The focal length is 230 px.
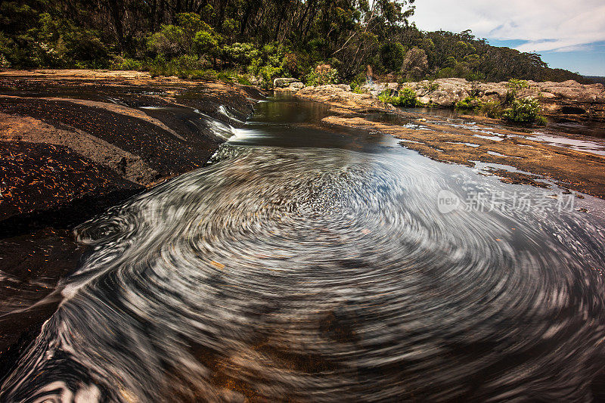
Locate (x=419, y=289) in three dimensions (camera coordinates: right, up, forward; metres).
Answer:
(1.13, -0.86, 2.19)

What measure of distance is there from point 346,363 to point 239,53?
29651mm

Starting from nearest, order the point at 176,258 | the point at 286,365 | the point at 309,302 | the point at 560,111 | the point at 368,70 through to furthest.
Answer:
the point at 286,365 → the point at 309,302 → the point at 176,258 → the point at 560,111 → the point at 368,70

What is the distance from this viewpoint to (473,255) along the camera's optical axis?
273cm

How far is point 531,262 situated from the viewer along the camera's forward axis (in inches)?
103

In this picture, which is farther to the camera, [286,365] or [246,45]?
[246,45]

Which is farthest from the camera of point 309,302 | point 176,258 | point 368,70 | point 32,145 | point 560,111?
point 368,70

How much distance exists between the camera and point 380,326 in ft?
5.92

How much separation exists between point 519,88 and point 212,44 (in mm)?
26563

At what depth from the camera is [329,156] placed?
19.4 feet

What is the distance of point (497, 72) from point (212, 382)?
247 feet

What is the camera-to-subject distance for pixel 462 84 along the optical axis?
25.5 metres

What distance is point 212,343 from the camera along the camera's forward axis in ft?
5.28

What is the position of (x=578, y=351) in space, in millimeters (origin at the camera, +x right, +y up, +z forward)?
(2035, -1111, 1671)

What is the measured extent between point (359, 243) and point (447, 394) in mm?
1580

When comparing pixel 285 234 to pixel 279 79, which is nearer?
pixel 285 234

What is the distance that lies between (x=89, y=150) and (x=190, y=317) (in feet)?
10.5

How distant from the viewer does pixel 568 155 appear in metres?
6.66

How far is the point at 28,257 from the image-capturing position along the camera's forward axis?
2057 millimetres

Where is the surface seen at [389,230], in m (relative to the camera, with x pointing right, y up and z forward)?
(1.19, -0.40, 3.11)

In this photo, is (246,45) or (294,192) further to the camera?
(246,45)

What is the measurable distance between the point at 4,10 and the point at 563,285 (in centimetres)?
3080

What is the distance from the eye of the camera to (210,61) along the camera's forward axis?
77.3ft
